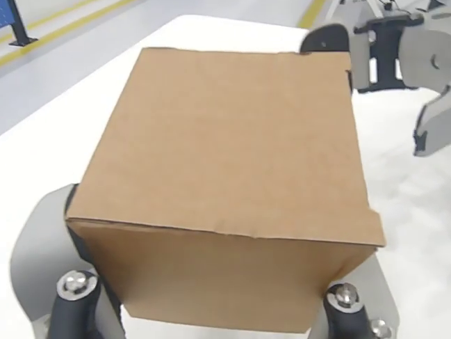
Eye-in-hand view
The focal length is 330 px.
How much is the width of the carton at (x=228, y=181), in meters?
Answer:
0.077 metres.
